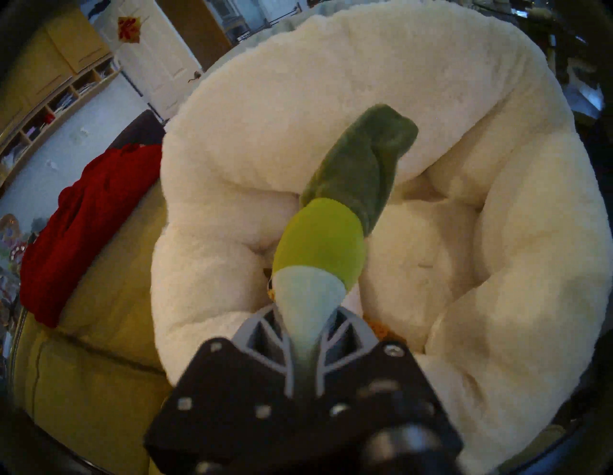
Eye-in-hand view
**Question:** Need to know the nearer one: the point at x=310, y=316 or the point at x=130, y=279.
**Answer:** point at x=310, y=316

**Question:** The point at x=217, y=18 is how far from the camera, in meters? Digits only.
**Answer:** 2.344

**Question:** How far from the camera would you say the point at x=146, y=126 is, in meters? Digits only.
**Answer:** 1.165

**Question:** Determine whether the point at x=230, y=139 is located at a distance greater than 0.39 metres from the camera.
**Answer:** Nope.

